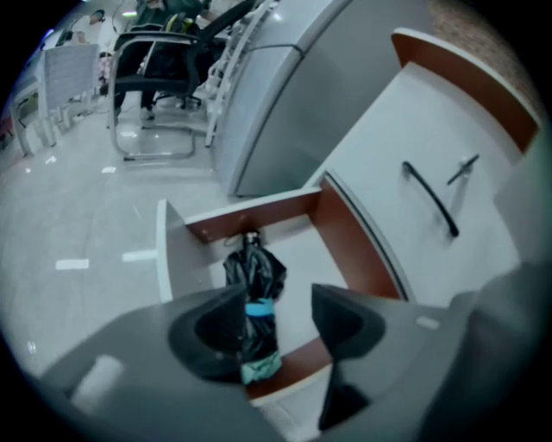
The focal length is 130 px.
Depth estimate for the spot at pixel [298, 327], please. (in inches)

8.4 inches

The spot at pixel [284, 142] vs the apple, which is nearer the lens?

no apple in this image

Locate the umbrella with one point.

[254, 276]

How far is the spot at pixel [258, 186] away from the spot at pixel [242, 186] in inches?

3.4 inches

